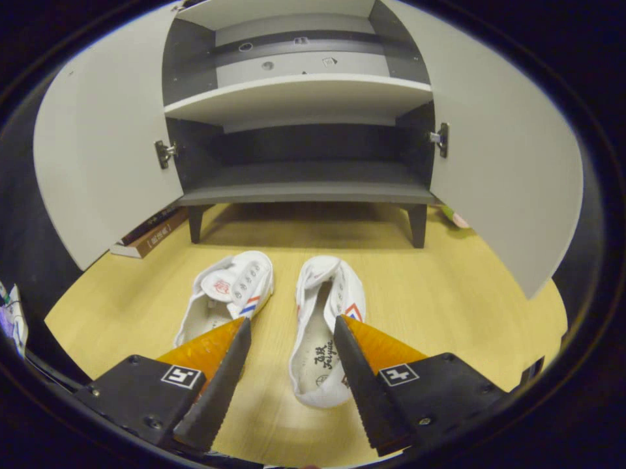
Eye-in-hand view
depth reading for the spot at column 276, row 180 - 36.8 centimetres
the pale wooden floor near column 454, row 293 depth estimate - 27.4 centimetres
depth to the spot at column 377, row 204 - 54.8 centimetres
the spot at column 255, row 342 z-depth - 22.0 centimetres
